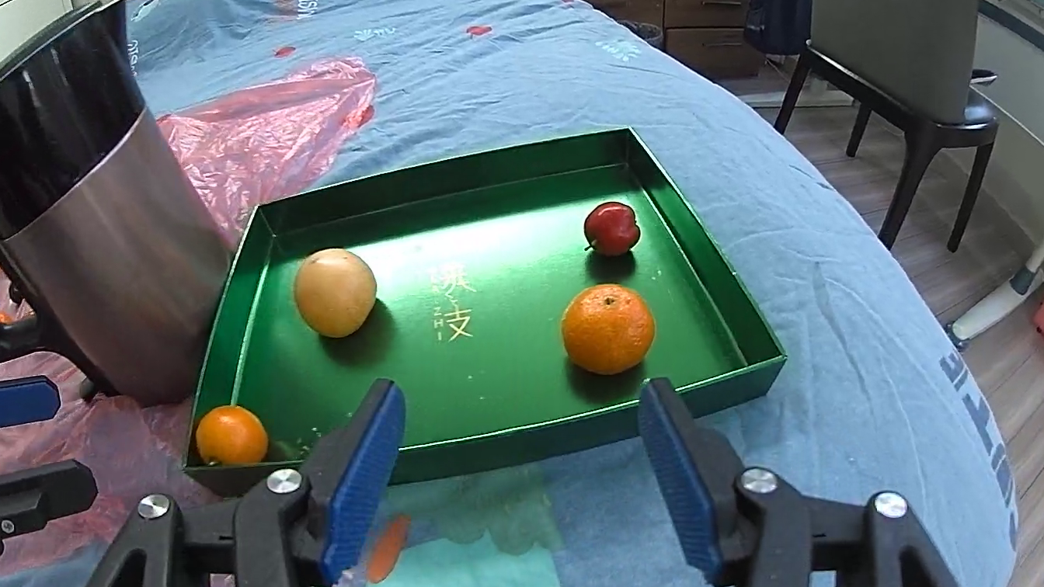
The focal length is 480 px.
[request] Can I get the width of the small red apple?
[reply] 32 mm
[request] From the camera, how far is the small red apple?
[reply] 277 mm
[request] The small red apple near x=610, y=230 from the kettle near x=114, y=195, distance?
[reply] 280 mm
[request] Compare the green tray with the yellow pear-like fruit: which one is closer to the camera?
[reply] the yellow pear-like fruit
